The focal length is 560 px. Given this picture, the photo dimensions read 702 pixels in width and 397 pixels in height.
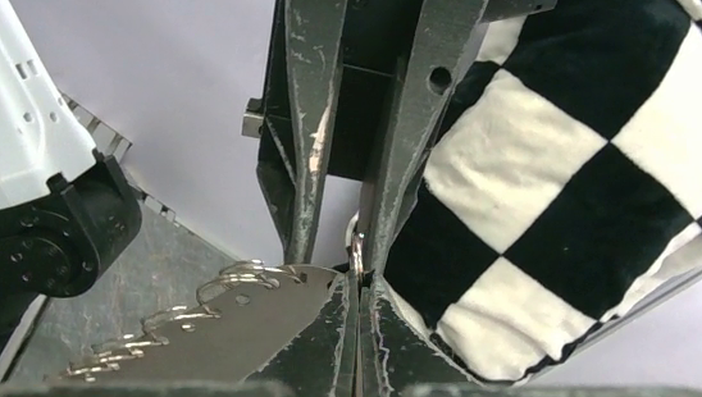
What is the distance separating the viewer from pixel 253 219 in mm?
741

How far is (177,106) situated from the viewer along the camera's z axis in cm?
65.7

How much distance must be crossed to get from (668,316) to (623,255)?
37.4 cm

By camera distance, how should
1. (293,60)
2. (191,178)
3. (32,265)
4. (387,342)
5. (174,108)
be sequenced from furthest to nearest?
(191,178)
(174,108)
(32,265)
(293,60)
(387,342)

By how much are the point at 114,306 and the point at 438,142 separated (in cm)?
36.3

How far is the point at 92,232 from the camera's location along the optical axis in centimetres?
33.7

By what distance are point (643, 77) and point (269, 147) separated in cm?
39.6

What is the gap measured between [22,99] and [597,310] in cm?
55.2

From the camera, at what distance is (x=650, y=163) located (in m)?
0.495

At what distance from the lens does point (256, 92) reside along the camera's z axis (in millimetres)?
653

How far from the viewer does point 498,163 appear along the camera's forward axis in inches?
21.11

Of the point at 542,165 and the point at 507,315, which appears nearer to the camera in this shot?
the point at 542,165

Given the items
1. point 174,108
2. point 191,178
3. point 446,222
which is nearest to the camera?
point 446,222

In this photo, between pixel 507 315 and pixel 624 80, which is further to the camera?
pixel 507 315

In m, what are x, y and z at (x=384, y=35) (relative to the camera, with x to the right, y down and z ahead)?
(0.012, -0.057, 0.197)

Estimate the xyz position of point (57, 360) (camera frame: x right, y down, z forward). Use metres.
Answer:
(-0.224, 0.124, 0.421)

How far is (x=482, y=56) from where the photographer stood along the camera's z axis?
58.9cm

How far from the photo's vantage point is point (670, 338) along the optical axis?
2.631 feet

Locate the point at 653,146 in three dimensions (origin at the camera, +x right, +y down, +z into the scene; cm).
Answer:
(27.3, -4.7, 49.1)

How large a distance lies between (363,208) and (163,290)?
1.359 feet

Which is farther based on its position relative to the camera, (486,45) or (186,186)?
(186,186)

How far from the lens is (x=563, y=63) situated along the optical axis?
0.505m

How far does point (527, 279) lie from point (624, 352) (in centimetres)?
41.1
